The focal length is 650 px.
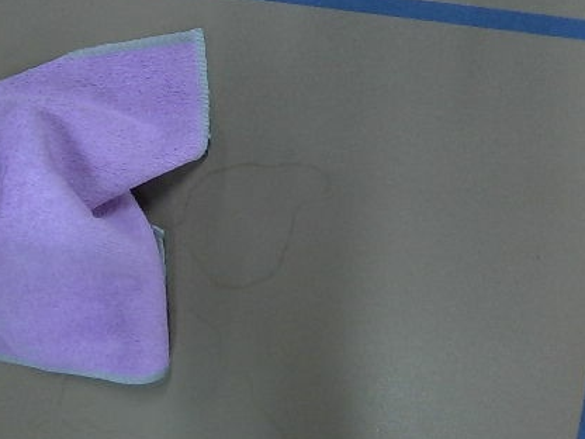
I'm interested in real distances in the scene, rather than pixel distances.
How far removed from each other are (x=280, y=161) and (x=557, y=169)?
14.2 cm

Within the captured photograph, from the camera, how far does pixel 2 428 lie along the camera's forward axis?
14.82 inches

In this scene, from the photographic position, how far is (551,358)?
0.338m

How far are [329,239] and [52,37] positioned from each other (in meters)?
0.192

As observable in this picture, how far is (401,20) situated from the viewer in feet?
1.107

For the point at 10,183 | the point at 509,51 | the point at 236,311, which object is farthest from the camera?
the point at 236,311

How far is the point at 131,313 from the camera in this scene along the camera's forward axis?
13.06 inches

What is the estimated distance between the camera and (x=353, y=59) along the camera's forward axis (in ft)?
1.120

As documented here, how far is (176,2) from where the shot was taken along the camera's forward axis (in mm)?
351

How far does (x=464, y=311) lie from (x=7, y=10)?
0.301 m

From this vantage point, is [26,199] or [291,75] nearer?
[26,199]

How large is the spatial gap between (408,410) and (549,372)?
0.245 ft

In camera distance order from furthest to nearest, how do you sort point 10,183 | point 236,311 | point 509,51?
point 236,311
point 509,51
point 10,183

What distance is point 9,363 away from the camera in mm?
374

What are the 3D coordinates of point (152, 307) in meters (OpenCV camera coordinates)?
(-0.072, 0.045, 0.333)

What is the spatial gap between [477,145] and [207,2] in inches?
6.40

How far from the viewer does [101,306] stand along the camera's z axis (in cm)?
33.2

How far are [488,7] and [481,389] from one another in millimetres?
197

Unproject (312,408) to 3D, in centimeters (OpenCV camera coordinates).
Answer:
(1.1, 10.2, 35.5)

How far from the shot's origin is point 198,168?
0.355 m

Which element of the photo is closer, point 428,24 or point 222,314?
point 428,24

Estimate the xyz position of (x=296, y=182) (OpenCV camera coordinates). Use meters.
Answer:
(0.002, -0.020, 0.349)
